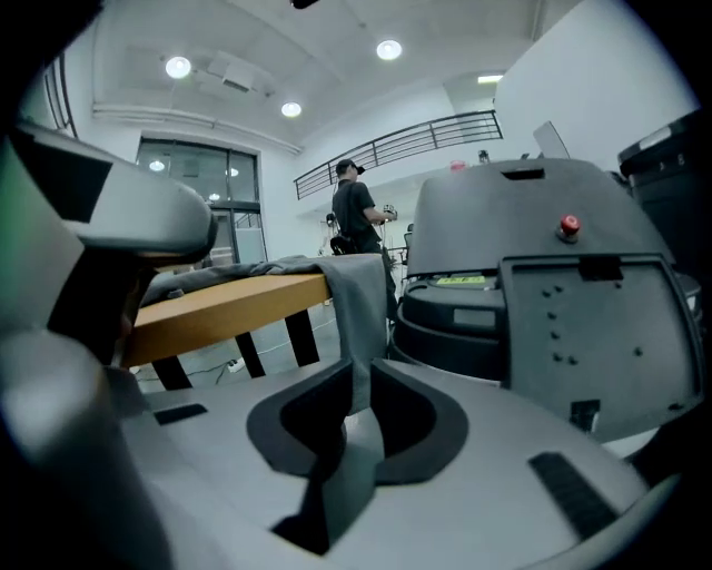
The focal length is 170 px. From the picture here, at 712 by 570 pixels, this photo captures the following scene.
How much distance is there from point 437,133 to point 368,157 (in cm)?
180.7

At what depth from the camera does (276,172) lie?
4636mm

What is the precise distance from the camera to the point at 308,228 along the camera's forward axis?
5.967 meters

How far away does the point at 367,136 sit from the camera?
3.740 m

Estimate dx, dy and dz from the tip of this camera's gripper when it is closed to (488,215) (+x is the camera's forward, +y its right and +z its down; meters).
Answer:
(0.129, 0.231, -0.162)

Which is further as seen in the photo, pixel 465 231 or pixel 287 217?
pixel 287 217

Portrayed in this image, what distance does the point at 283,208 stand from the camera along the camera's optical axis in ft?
16.380

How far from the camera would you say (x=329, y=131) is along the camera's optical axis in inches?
167.88

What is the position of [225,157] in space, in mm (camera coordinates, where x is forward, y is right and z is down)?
(3514, -3897, -3562)

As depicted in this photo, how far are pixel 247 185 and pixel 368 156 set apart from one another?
3728 millimetres

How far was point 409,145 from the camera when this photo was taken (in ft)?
10.767

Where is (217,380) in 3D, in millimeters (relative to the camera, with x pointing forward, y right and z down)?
(1079, -1226, 886)

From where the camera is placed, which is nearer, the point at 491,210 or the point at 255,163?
the point at 491,210

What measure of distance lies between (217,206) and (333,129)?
13.374ft

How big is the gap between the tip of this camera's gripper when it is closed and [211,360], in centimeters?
226.5

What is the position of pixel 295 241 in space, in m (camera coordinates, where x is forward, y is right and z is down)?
(5.466, -2.137, -1.288)

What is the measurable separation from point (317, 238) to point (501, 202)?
6529 millimetres

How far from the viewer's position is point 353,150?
397.4 centimetres

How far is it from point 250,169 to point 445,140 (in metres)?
5.556

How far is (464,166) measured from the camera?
78.1 centimetres

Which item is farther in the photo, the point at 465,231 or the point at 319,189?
the point at 319,189

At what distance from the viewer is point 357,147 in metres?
3.867

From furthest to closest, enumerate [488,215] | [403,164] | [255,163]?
[255,163]
[403,164]
[488,215]

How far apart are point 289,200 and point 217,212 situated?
2.352 m

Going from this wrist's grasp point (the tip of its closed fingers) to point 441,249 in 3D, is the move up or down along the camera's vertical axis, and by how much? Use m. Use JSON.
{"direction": "up", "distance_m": 0.099}

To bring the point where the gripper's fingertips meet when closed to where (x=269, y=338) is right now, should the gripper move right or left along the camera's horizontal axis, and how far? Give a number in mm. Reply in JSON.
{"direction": "left", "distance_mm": 944}

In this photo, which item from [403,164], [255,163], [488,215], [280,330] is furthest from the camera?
[255,163]
